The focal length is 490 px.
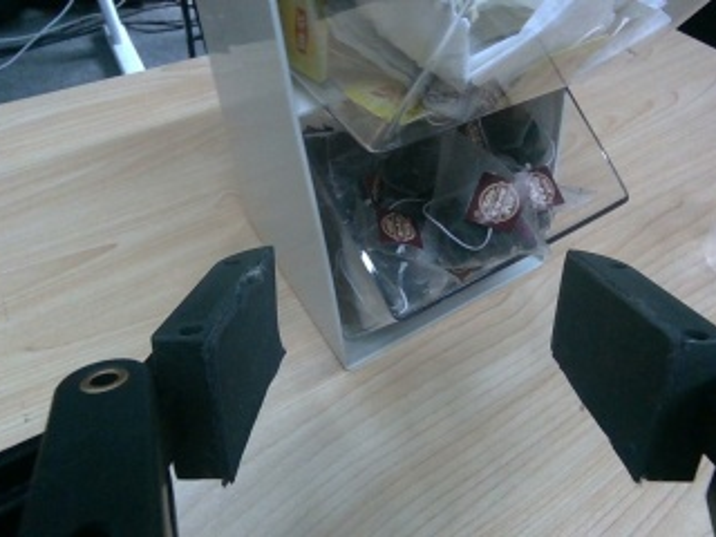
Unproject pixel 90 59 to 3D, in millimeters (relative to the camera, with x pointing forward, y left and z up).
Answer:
(1543, 839, 657)

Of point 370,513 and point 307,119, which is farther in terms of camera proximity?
point 370,513

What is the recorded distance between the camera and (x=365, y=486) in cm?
20.9

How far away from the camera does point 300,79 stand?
16.8 cm

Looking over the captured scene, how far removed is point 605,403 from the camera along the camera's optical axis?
0.083m

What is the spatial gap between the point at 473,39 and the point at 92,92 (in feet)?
1.256

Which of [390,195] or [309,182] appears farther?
[390,195]

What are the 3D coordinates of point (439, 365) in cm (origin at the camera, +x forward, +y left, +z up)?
(24.6, -4.2, -4.9)

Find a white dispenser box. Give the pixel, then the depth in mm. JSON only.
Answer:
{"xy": [269, 189], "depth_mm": 231}

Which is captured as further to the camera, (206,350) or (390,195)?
(390,195)

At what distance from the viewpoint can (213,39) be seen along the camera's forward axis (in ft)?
0.688

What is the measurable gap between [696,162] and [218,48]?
345 millimetres

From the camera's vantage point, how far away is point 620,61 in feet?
1.462

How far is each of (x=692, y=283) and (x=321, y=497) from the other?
24.3cm

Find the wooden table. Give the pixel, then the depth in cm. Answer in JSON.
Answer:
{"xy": [43, 224], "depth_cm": 30.8}

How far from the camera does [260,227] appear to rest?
284 millimetres

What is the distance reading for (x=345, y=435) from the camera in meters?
0.223

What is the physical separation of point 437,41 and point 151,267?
8.74 inches

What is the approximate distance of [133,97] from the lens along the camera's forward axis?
15.64 inches
